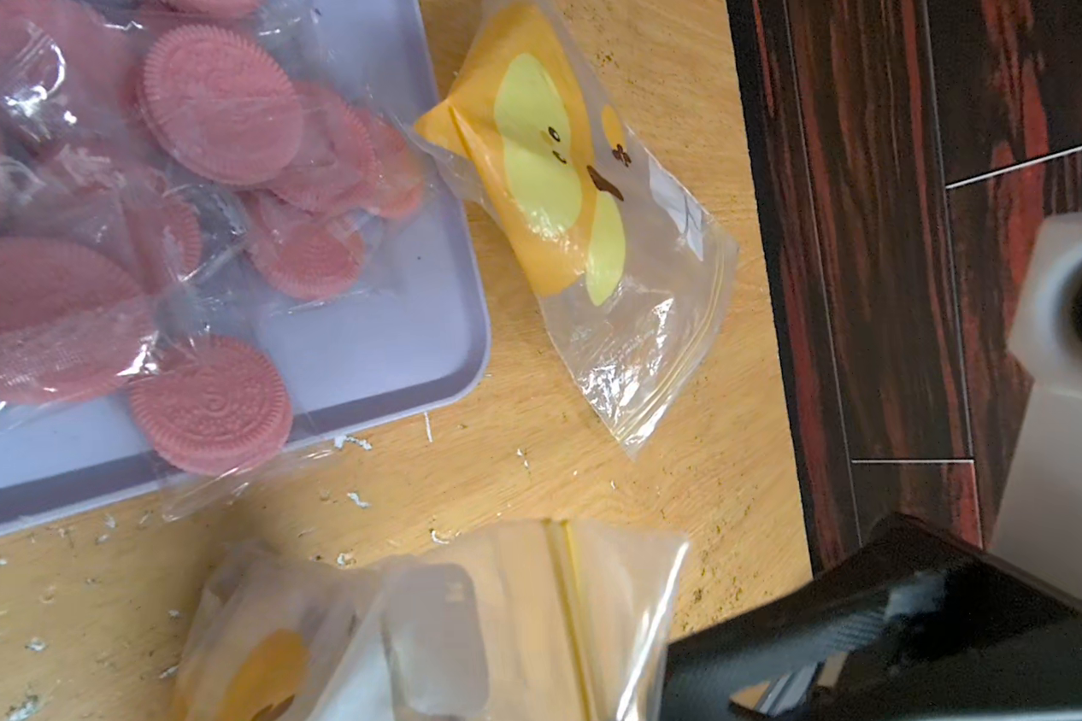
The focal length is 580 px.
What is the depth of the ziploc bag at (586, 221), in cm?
29.4
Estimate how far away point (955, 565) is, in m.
0.128
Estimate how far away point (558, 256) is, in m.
0.260
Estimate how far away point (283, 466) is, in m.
0.224
